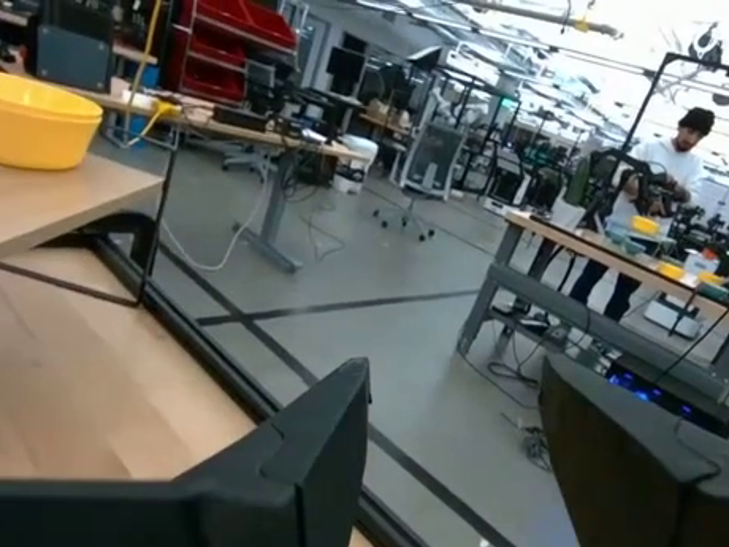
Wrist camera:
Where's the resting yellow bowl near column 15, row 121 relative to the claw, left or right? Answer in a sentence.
Aligning the TCP with the resting yellow bowl near column 15, row 121 requires a shift to the left.
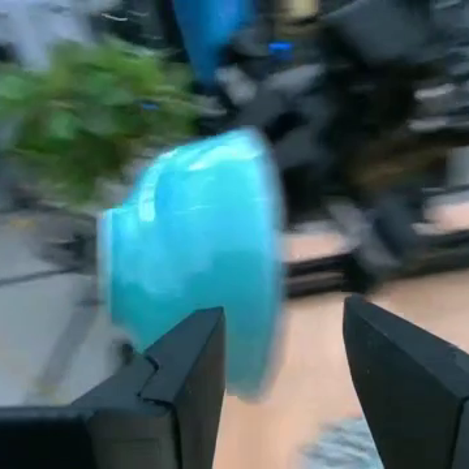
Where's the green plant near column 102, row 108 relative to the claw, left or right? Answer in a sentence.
Aligning the TCP with the green plant near column 102, row 108 requires a shift to the left.
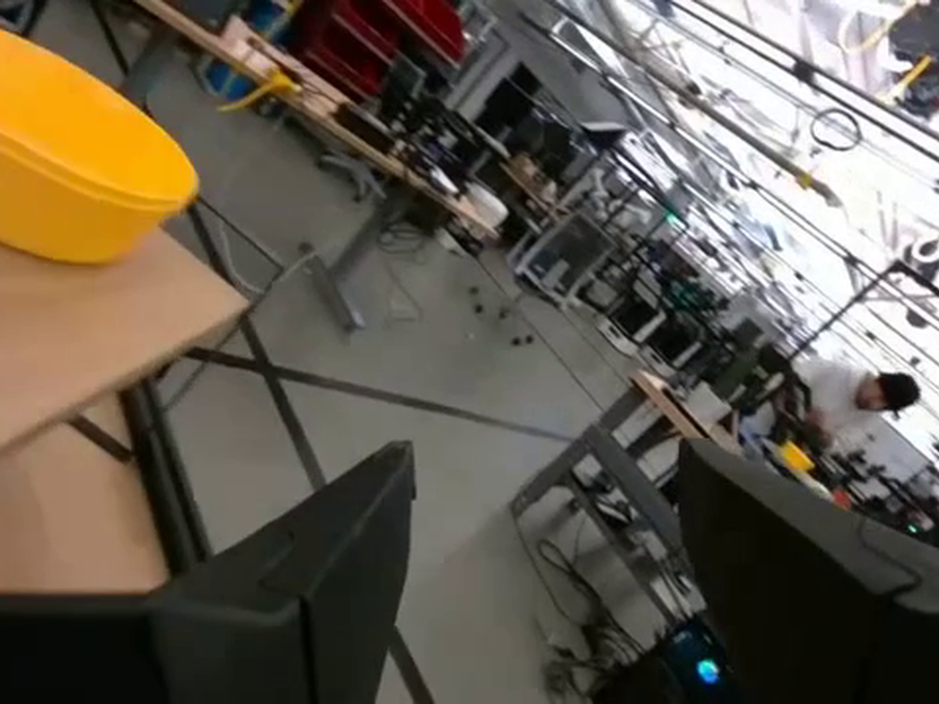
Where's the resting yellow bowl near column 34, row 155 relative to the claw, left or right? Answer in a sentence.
Aligning the TCP with the resting yellow bowl near column 34, row 155 requires a shift to the left.
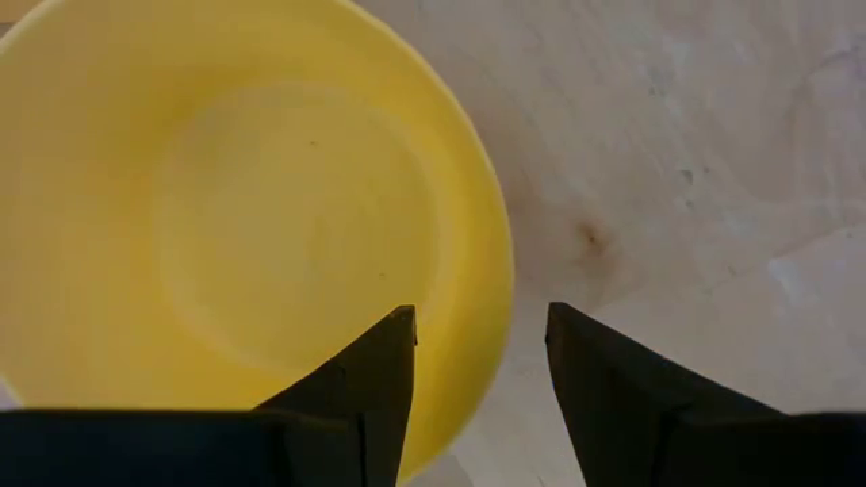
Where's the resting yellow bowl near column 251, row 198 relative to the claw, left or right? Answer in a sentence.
Aligning the TCP with the resting yellow bowl near column 251, row 198 requires a shift to the left.
